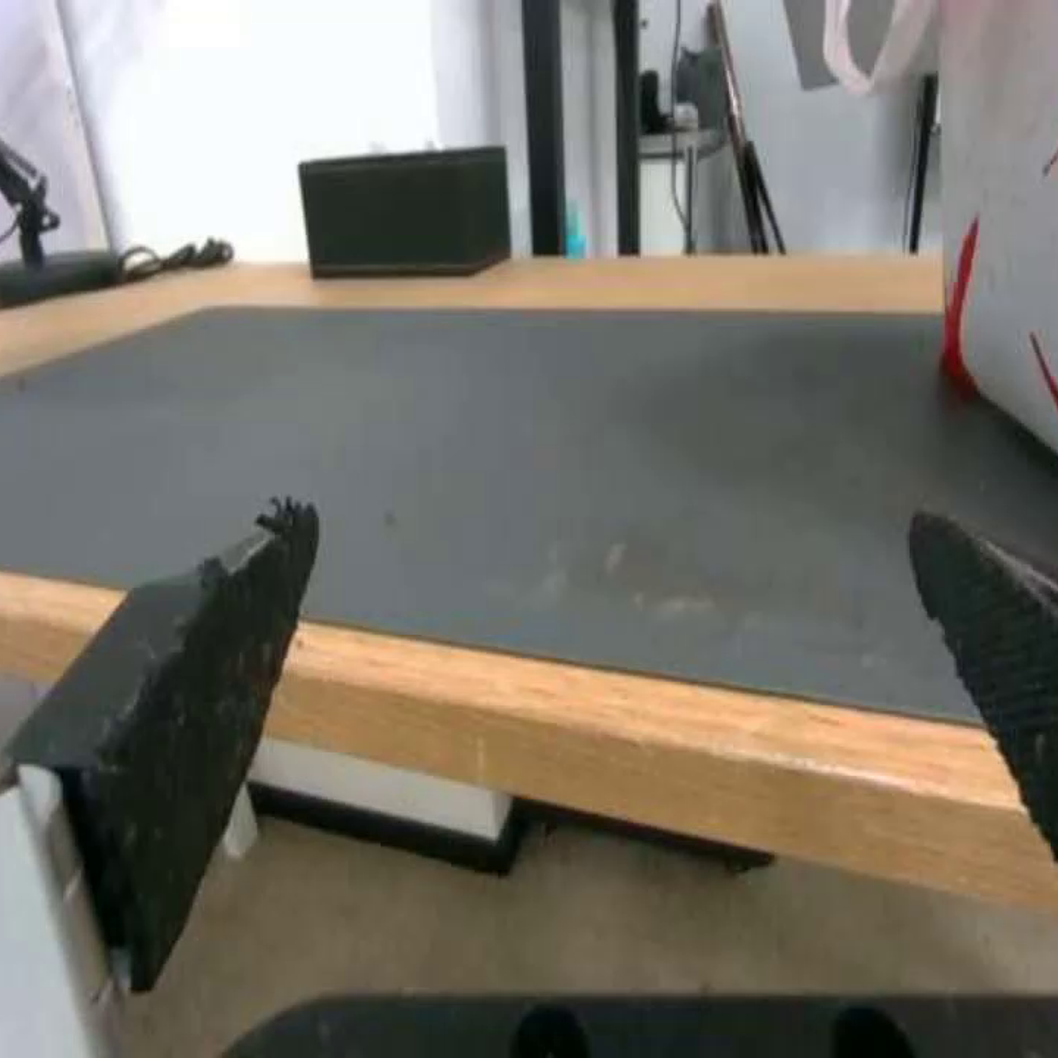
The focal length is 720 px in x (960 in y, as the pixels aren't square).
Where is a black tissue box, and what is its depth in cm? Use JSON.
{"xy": [388, 215], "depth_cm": 76.9}
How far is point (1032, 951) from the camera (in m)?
1.033
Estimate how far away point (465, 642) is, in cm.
23.3
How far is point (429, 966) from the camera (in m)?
1.083
